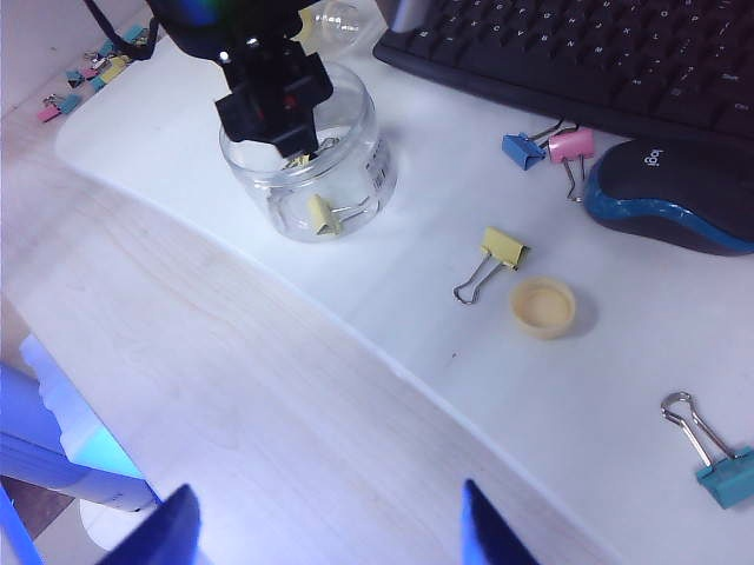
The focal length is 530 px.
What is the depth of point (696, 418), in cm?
24.2
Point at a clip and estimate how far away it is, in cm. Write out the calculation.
Position in the image: (498, 246)
Endpoints: (473, 303), (508, 236)
Size in the image = sqrt((508 - 473)^2 + (303 - 236)^2) = 76 px
Physical size: about 4.3 cm
Depth = focal length * physical size / size in the image = 530 * 4.3 / 76 = 30.0 cm
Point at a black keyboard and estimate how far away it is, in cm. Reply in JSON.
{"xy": [629, 67], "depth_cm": 33.5}
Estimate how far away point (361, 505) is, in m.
0.32
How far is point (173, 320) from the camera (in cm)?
43.8
